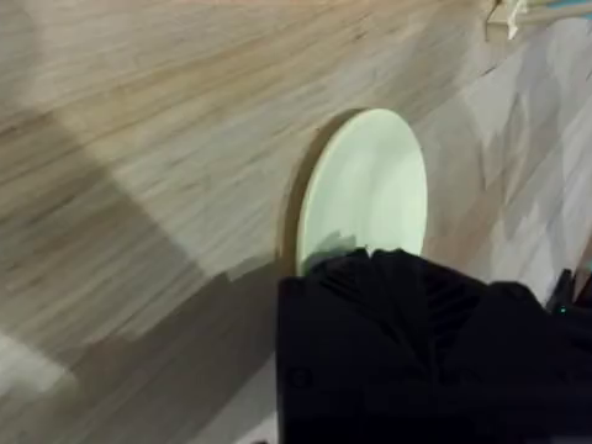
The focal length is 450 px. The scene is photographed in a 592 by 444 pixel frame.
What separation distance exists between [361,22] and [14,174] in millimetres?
159

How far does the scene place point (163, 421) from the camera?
0.145 m

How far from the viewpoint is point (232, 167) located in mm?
154

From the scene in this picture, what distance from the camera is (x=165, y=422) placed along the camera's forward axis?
0.480 ft

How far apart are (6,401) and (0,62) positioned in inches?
3.17

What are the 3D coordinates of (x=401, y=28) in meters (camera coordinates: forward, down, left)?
(0.229, -0.096, -0.052)

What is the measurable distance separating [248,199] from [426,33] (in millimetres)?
157

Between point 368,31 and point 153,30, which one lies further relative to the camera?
point 368,31

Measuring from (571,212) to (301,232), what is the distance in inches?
25.64

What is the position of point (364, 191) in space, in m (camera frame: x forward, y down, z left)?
(0.213, -0.014, -0.032)

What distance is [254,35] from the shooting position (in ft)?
0.504

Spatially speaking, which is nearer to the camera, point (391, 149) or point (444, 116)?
point (391, 149)

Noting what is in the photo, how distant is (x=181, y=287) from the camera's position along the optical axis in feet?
0.472

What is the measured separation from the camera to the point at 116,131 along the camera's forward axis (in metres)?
0.119

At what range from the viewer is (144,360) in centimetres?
13.6

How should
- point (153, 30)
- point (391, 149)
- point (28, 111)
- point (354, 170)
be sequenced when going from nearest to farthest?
point (28, 111) < point (153, 30) < point (354, 170) < point (391, 149)

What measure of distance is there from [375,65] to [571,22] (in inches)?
16.34

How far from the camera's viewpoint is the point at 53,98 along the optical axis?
0.346ft

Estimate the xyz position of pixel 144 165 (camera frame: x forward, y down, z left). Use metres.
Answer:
(0.127, -0.016, 0.044)

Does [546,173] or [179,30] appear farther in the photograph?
[546,173]

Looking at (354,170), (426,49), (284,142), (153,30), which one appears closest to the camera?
(153,30)

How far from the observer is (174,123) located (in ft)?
0.437

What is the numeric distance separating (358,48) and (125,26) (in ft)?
0.378
